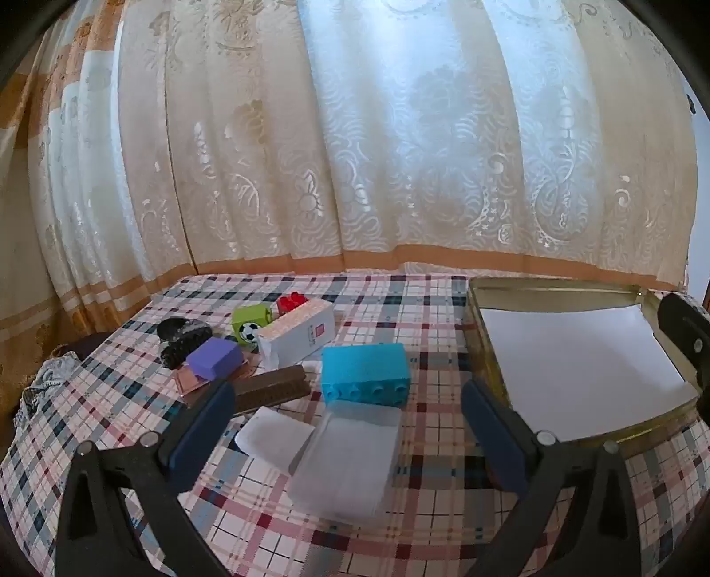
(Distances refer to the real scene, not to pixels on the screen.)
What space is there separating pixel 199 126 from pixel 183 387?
0.405m

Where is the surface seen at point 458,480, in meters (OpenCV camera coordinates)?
(0.069, 0.110, 0.133)

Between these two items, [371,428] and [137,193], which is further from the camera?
[137,193]

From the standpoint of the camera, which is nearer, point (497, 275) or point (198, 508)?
point (198, 508)

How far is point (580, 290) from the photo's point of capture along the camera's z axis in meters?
0.234

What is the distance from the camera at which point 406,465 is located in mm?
150

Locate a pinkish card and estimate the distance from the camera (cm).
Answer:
[191,384], 20.9 cm

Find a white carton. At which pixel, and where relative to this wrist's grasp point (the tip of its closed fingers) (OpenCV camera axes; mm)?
(297, 334), offset (-44, -7, 107)

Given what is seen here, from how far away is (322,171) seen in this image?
1.121 ft

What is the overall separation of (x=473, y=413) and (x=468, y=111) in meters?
0.345

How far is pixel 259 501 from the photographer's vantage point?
0.132m

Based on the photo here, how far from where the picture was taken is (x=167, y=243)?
1.511 feet

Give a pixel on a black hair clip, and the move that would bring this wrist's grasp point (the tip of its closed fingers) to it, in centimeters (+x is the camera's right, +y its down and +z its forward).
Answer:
(182, 340), offset (-18.1, 0.5, 12.7)

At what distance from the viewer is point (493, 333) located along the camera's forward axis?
0.782ft

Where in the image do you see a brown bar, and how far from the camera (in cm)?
(270,391), 19.7 cm

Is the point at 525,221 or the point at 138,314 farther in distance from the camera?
the point at 138,314

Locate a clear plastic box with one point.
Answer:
(350, 461)

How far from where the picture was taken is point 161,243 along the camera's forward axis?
0.457 m

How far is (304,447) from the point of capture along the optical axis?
0.153 metres

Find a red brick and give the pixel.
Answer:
(291, 302)

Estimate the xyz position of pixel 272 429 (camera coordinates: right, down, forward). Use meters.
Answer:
(-0.050, 0.084, 0.162)

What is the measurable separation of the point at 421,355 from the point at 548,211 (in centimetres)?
29.2

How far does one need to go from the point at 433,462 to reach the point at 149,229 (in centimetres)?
60.0
